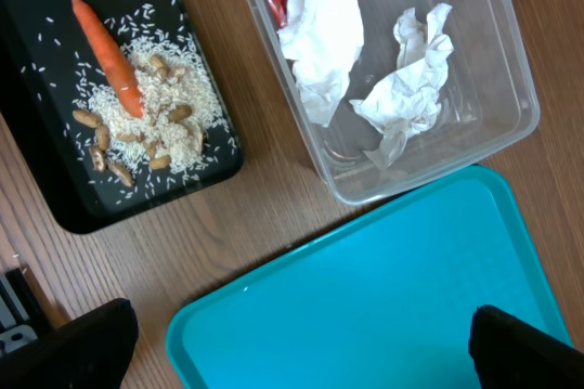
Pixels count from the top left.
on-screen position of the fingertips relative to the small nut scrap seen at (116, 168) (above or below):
below
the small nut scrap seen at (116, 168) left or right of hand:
left
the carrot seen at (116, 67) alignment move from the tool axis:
left: 17 cm and up: 4 cm
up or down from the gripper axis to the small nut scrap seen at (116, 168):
down
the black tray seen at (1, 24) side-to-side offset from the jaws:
left: 29 cm
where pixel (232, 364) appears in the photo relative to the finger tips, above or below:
below
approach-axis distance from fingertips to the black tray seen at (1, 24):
29 cm
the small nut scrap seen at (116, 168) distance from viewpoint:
35 cm
